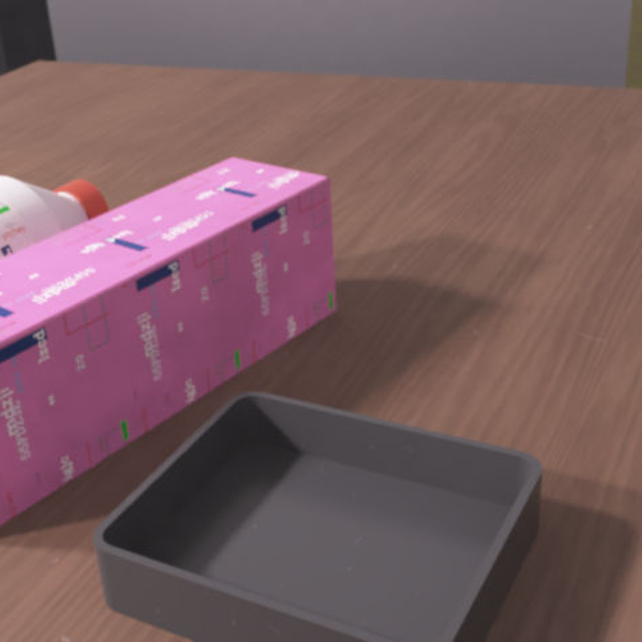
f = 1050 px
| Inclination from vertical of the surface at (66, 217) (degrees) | 24 deg |
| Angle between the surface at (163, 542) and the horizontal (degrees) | 1 deg |
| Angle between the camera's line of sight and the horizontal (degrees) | 28 deg |
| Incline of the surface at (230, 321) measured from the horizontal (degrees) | 90 deg |
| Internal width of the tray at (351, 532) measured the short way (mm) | 88 mm |
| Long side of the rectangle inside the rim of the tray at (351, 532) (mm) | 104 mm |
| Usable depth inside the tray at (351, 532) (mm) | 20 mm |
